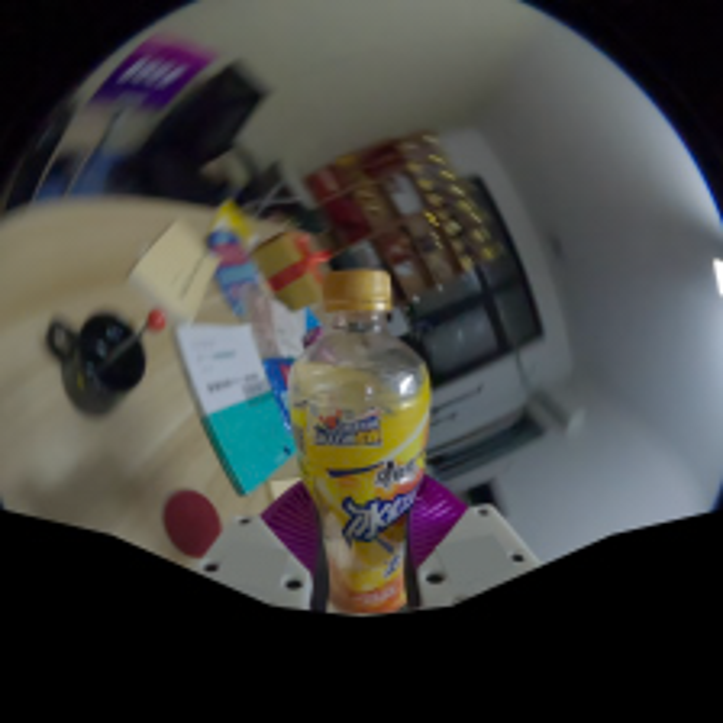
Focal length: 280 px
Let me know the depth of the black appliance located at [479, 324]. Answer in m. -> 3.477 m.
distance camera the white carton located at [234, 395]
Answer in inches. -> 16.6 in.
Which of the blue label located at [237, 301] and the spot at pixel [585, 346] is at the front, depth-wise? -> The blue label located at [237, 301].
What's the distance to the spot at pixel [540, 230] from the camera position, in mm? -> 2786 mm.
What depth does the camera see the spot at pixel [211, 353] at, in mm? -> 405 mm.
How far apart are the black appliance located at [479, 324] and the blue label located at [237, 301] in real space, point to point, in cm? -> 346.5 cm.
